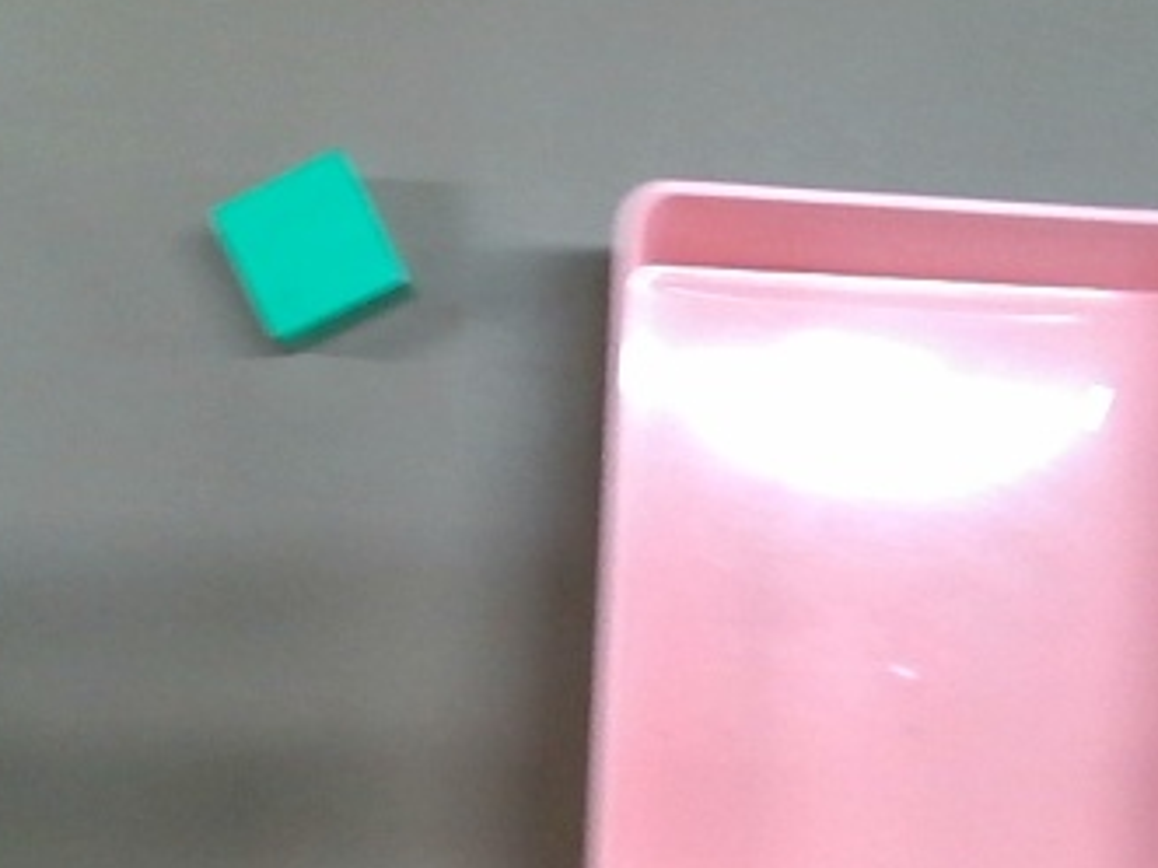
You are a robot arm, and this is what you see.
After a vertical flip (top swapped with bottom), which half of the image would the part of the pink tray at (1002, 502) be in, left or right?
right
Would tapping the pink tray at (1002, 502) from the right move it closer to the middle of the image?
yes
